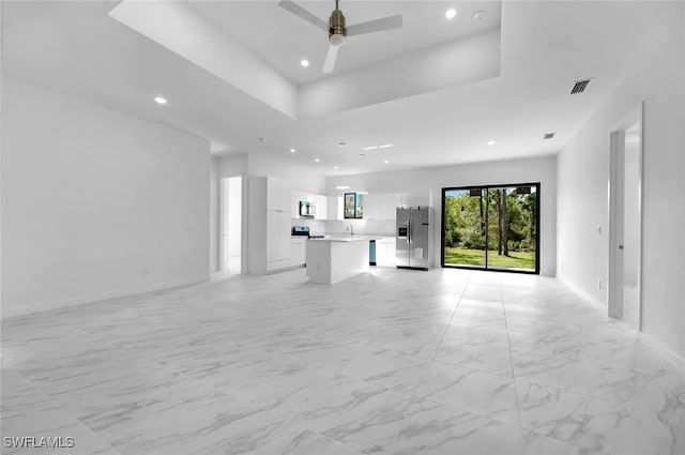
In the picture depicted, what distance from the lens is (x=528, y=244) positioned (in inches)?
349

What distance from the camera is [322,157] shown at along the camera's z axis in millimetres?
7215

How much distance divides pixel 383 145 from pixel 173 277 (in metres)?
4.76

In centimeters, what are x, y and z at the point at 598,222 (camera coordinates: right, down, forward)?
(354, -7, 404)

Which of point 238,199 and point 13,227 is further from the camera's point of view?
point 238,199

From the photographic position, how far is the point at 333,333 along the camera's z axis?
3031mm

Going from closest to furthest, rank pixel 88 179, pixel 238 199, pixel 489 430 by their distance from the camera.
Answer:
pixel 489 430 → pixel 88 179 → pixel 238 199

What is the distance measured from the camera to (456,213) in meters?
9.27

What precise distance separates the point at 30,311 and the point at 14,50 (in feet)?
9.67

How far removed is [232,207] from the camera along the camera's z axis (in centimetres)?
1030

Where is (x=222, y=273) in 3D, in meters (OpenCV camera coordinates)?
(-2.88, 1.10, 7.01)

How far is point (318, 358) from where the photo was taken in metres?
2.46

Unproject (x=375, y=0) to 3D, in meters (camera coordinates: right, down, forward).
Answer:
(0.33, -2.27, 2.93)

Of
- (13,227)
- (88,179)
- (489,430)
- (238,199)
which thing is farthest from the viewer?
(238,199)

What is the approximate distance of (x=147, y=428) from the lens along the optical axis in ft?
5.20

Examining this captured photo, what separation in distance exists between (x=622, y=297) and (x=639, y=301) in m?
0.80

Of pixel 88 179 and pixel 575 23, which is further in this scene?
pixel 88 179

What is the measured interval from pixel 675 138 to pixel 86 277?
6.75 meters

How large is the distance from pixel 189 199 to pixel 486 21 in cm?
536

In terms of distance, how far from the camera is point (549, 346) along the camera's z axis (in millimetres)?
2717

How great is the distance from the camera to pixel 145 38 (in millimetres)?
2701

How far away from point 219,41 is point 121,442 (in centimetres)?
375

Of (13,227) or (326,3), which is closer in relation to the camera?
(326,3)
